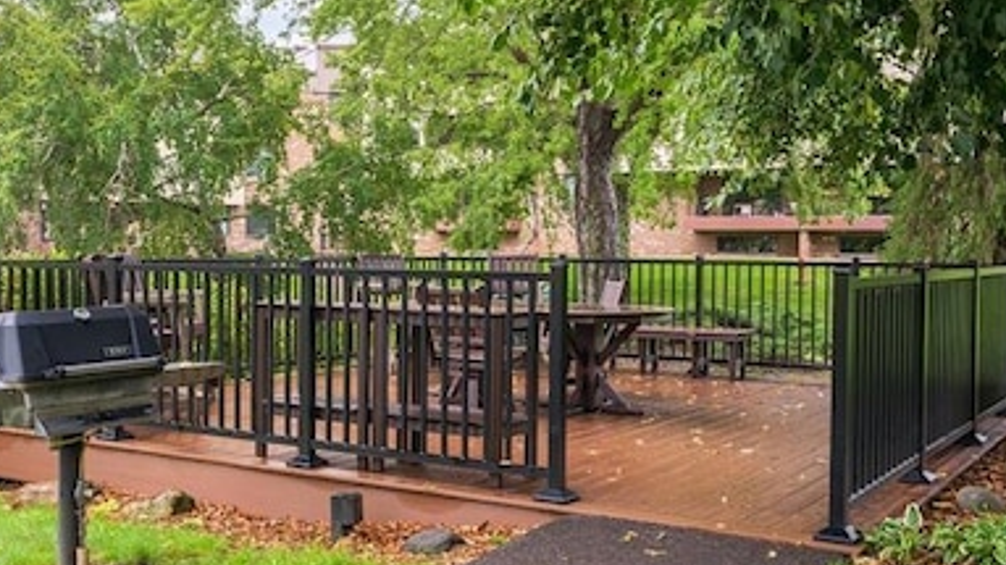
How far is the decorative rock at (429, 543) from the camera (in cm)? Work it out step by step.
Opposite edges: (402, 546), (462, 538)
Physical span ≈ 27.9 cm
Apparent span = √((462 - 402)² + (546 - 538)²) = 61 px
Focal length ≈ 1100 px
Distance from the camera = focal length · physical span / apparent span = 1100 · 27.9 / 61 = 503.1 cm
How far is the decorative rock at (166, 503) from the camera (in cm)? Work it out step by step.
Opposite edges: (137, 512), (194, 499)
Physical span ≈ 33.0 cm
Apparent span = √((194 - 137)² + (512 - 499)²) = 58 px
Distance from the camera = focal length · physical span / apparent span = 1100 · 33.0 / 58 = 625.9 cm
